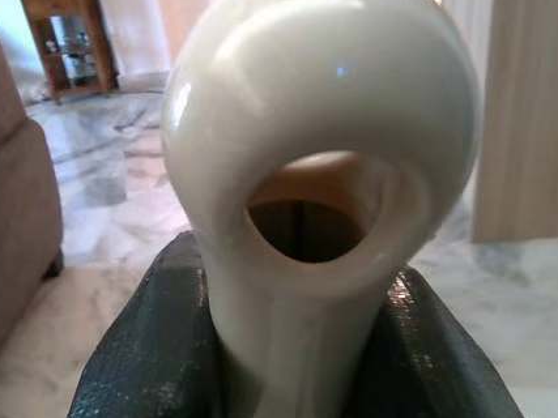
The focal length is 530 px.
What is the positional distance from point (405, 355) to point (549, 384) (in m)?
1.10

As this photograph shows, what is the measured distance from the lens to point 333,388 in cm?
7.0

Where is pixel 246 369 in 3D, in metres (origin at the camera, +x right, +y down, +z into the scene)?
(-0.004, 0.020, 0.067)

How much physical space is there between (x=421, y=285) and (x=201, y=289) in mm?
31

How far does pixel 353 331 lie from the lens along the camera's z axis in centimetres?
6.3

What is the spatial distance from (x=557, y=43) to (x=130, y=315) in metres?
1.25

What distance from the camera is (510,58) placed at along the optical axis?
114.0 centimetres

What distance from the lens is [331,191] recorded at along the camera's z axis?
6.4cm

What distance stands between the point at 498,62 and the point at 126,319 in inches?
48.00

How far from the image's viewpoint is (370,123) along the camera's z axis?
6.2 centimetres

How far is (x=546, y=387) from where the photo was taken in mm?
1001

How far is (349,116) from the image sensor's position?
6.1 cm

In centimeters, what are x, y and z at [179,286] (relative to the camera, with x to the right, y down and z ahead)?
(-1.3, 1.0, 7.0)

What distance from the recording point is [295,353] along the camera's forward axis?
6.3 centimetres

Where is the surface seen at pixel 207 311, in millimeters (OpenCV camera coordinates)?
(-9, 13, 67)

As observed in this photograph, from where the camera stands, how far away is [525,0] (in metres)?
1.08

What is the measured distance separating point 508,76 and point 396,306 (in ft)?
4.00

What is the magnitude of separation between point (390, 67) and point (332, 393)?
0.138ft
